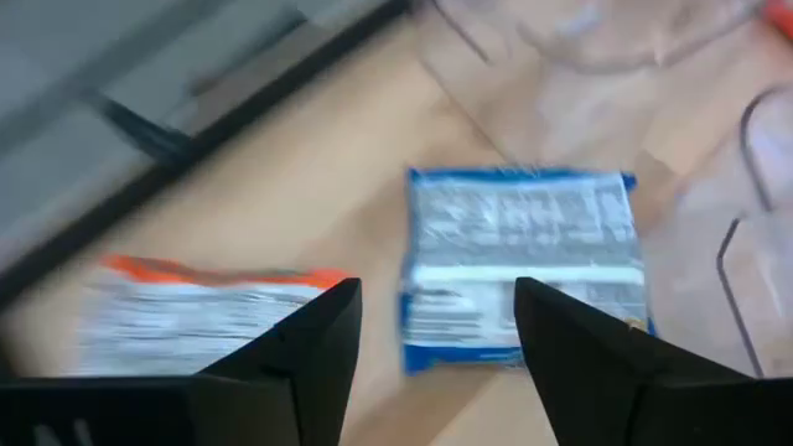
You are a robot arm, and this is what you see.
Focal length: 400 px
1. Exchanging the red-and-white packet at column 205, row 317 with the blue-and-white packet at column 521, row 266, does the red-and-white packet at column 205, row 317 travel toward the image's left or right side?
right
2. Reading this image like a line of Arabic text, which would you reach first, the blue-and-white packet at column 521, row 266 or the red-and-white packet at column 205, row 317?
the blue-and-white packet
